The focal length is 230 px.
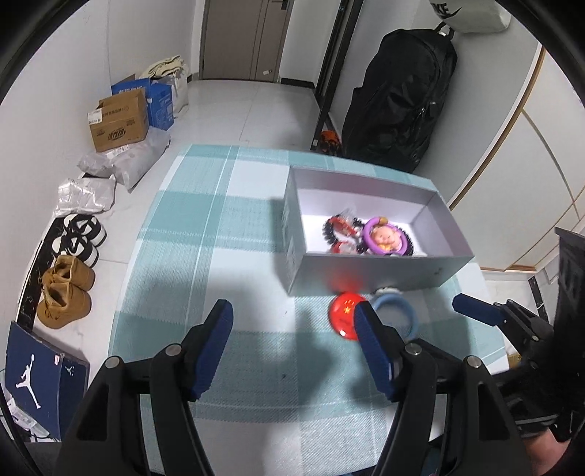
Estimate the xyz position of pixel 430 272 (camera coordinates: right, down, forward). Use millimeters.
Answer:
(129, 21, 181)

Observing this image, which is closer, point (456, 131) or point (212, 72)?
point (456, 131)

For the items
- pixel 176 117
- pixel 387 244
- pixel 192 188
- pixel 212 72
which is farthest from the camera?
pixel 212 72

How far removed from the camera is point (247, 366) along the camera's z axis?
14.6cm

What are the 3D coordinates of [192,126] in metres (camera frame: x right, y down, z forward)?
(-0.594, -0.740, 1.110)

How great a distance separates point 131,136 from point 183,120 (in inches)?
21.53

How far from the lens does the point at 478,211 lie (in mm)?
428

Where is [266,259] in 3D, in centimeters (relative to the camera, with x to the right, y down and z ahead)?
(-2.3, 0.8, 20.3)

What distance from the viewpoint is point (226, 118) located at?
122.1 centimetres

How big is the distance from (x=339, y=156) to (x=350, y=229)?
0.896 metres

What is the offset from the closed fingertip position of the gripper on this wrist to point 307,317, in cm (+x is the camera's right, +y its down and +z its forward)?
(1.3, 2.0, 4.7)

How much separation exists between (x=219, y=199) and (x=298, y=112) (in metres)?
1.570

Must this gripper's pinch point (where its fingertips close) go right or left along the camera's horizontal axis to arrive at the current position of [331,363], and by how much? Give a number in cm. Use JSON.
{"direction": "right", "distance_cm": 3.1}

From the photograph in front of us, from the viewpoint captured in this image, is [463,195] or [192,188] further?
[463,195]

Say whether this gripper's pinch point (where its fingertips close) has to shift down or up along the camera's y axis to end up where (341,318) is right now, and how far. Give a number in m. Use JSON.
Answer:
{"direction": "down", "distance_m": 0.021}

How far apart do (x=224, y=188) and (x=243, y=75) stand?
2375 mm

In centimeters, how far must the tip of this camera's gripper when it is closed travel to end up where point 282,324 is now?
4.7

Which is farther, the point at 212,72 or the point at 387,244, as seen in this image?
the point at 212,72

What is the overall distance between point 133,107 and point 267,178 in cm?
87.3

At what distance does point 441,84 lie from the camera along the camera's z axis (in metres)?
0.300

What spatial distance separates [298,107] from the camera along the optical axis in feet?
5.037

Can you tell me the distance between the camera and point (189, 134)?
105.0 centimetres

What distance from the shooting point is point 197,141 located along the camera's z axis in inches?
40.16

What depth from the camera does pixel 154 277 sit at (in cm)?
16.7

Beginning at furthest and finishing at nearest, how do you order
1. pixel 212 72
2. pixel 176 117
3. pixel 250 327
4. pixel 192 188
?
pixel 212 72
pixel 176 117
pixel 192 188
pixel 250 327

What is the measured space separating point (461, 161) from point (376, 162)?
21.5 centimetres

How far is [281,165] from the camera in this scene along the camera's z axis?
0.964 ft
